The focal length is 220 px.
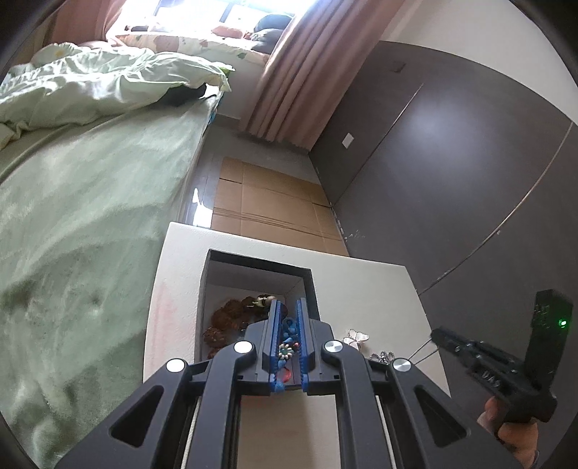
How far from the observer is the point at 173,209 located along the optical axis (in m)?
0.311

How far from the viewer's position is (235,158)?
1.243 metres

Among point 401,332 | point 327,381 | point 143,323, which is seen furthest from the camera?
point 401,332

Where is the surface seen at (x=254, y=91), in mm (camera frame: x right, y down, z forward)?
(-225, -1022, 1181)

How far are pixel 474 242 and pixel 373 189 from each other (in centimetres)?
59.0

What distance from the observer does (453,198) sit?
2.036ft

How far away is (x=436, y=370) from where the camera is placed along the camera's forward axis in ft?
0.914

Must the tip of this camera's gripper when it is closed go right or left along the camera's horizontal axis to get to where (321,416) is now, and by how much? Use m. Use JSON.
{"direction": "right", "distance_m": 0.034}

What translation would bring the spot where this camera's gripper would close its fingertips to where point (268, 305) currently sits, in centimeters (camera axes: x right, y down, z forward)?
(-2.0, 2.0, 7.4)

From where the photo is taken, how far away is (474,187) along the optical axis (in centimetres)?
53.9

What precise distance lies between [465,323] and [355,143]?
3.649 feet

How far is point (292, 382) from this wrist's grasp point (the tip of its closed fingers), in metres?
0.070

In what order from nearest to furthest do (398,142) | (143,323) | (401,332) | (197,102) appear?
(143,323)
(401,332)
(197,102)
(398,142)

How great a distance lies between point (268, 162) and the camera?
4.522ft

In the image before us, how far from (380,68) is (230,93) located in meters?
1.039

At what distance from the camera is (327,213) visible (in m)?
1.284

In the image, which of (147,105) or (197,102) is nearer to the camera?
(147,105)

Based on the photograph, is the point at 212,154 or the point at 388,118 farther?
the point at 212,154

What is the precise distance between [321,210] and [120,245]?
1.160 meters

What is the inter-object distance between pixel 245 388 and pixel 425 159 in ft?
3.236

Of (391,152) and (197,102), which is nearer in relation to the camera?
(197,102)

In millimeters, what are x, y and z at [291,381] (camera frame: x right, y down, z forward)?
(2, 103, 148)

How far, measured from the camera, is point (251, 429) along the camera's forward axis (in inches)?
5.79

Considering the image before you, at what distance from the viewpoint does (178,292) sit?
20.3 cm

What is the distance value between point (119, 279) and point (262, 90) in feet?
4.811

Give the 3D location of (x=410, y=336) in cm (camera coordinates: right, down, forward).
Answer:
(20.3, 14.9, 30.9)

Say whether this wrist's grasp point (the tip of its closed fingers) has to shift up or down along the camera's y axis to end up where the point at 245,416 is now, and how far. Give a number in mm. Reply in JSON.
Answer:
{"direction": "down", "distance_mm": 118}
